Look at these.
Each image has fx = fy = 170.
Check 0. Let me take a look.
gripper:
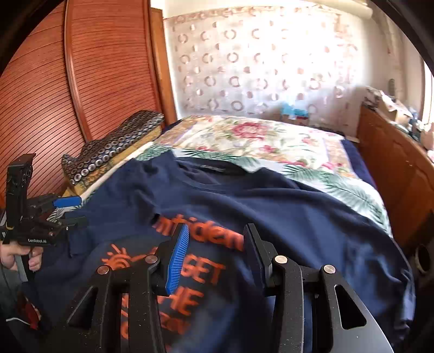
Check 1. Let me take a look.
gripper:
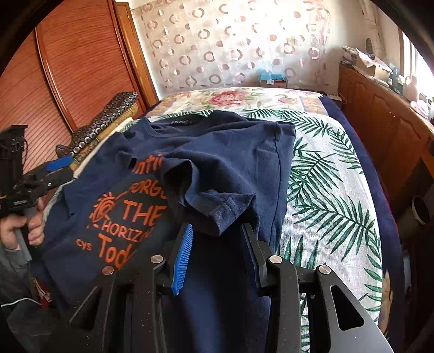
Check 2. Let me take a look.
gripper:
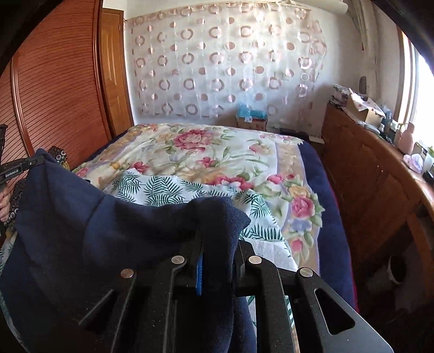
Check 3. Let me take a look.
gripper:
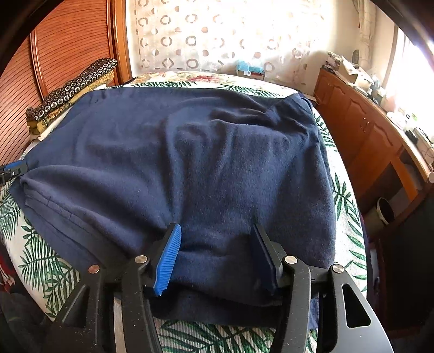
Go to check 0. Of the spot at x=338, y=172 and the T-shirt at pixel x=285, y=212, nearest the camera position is the T-shirt at pixel x=285, y=212.
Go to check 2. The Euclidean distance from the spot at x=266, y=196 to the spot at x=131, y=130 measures 1.139 metres.
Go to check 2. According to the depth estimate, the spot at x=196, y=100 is 1.711 metres from the camera.
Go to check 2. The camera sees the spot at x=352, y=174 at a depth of 1.042 metres.
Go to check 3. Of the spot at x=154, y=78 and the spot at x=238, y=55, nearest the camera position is the spot at x=154, y=78.
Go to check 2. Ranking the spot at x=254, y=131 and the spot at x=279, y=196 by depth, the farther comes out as the spot at x=254, y=131.
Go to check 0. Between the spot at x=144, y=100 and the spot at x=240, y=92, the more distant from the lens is the spot at x=240, y=92.
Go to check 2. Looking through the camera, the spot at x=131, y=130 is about 1.183 metres away.
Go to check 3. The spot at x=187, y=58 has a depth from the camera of 1.582 metres.
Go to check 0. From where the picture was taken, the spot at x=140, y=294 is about 0.049 metres away.
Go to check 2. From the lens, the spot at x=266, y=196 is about 0.674 metres away.
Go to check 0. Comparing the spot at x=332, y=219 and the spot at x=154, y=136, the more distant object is the spot at x=154, y=136.
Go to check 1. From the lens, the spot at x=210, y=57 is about 1.530 metres away.
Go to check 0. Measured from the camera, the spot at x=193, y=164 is 0.305 metres away.
